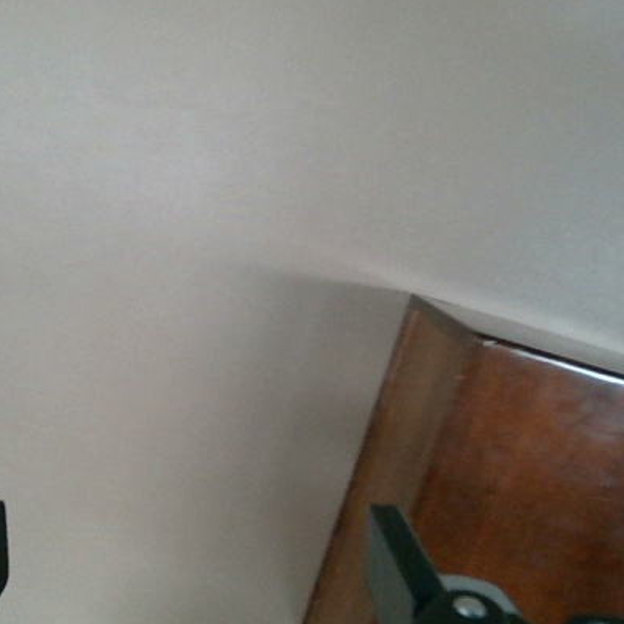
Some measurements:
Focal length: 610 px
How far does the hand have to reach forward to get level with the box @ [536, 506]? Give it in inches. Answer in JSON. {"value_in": 6.6}
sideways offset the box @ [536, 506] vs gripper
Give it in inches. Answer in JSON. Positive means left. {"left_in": -7.2}
